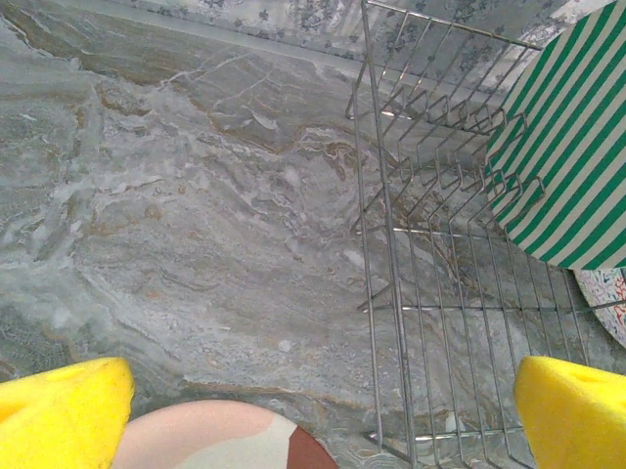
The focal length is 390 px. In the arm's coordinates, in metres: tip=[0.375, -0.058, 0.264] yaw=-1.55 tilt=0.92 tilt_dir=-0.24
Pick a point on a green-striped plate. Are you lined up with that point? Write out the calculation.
Green-striped plate: pixel (567, 147)
Going straight down, the gripper lands at: (227, 399)
Error right in the picture ~ 0.294 m
Error up in the picture ~ 0.227 m
Picture right, in the arm's axes = (cos(yaw), sin(yaw)) = (cos(-1.55), sin(-1.55)) = (0.021, -1.000)
Picture up, in the arm's axes = (-sin(yaw), cos(yaw)) = (1.000, 0.021)
Move = error right * picture right + error up * picture up = 0.294 * (0.021, -1.000) + 0.227 * (1.000, 0.021) = (0.233, -0.289) m
Target = tip + move = (0.375, -0.058) + (0.233, -0.289) = (0.608, -0.347) m
Length of the move = sqrt(0.233**2 + (-0.289)**2) = 0.371 m
Lined up (within 0.02 m)? 0.371 >= 0.02, so no
